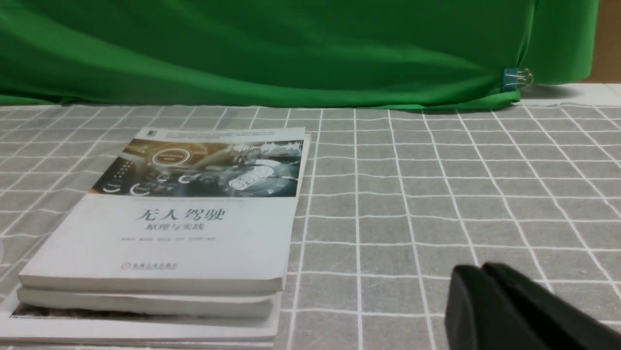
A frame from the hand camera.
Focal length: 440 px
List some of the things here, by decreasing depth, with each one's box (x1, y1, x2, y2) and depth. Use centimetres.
- green cloth: [0, 0, 597, 109], 62.2 cm
- blue binder clip: [501, 68, 534, 92], 62.1 cm
- white book: [19, 128, 310, 294], 38.3 cm
- white book: [0, 290, 281, 346], 32.6 cm
- white book: [17, 288, 276, 318], 31.3 cm

